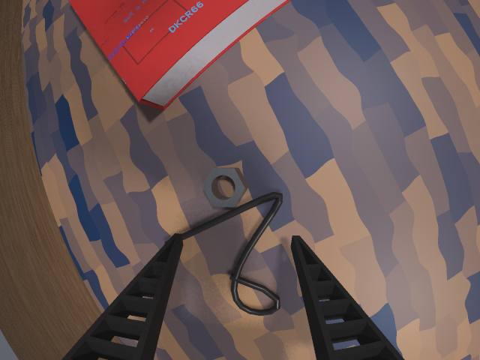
The gap between the jaw tips and the point at (244, 295) is about 7 cm.
The sideways and vertical offset from the gripper's axis to the point at (415, 126) is 13 cm right and 7 cm up.
Along the tool axis, the point at (61, 166) sits beyond the tool tip by 9 cm.
Counting only the direction the gripper points, the nut is ahead of the jaw tips by 4 cm.
For alignment with the nut, the direction of travel is left.
In the gripper's forward direction, the gap from the tips to the point at (415, 126) measures 3 cm.
The side-to-side move that centers the gripper on the point at (61, 166) is 19 cm left.
